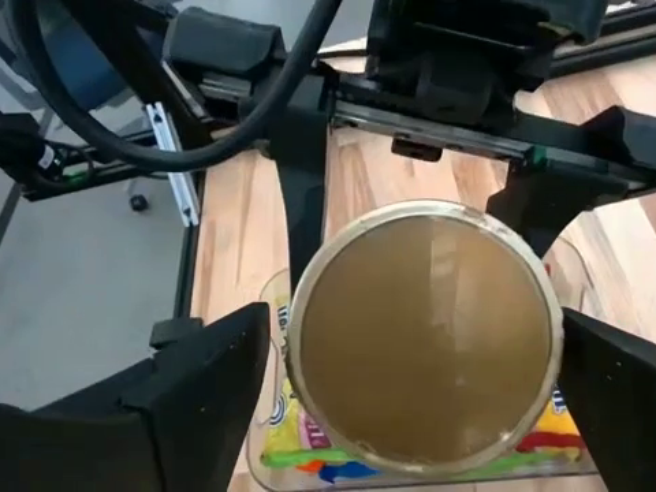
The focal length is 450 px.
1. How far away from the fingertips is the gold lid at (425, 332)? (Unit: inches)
0.6 inches
